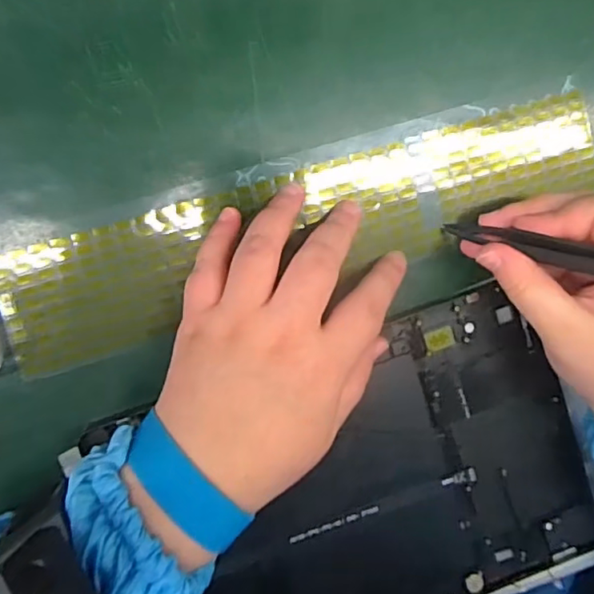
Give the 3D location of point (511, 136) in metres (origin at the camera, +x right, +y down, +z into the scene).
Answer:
(0.112, -0.084, 0.289)

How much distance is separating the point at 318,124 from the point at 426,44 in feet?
0.224

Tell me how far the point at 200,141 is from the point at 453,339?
0.163 m

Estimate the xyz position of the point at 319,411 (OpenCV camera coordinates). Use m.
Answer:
(0.010, 0.047, 0.251)

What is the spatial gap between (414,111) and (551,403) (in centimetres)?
17.0

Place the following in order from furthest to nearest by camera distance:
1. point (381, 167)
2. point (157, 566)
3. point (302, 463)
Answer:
1. point (381, 167)
2. point (302, 463)
3. point (157, 566)

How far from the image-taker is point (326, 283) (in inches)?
9.79

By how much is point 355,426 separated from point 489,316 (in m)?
0.090

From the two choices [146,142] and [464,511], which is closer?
[146,142]

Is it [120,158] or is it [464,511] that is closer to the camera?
[120,158]

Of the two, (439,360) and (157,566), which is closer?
(157,566)

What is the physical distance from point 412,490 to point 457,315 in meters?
0.094

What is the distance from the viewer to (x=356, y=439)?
307 mm

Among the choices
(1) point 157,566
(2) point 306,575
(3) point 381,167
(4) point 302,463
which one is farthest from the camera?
(2) point 306,575

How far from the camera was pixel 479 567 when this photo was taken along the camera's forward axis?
0.322 metres

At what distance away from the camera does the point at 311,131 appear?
278 millimetres

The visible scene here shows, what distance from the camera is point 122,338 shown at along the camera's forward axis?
11.03 inches

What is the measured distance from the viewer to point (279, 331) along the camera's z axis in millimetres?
243

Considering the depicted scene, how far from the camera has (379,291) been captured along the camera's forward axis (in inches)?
10.63

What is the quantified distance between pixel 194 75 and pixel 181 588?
0.722ft

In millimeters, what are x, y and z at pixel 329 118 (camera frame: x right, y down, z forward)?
(17, -91, 279)

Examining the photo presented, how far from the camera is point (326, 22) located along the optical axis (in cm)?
27.0

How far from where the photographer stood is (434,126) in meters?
0.283
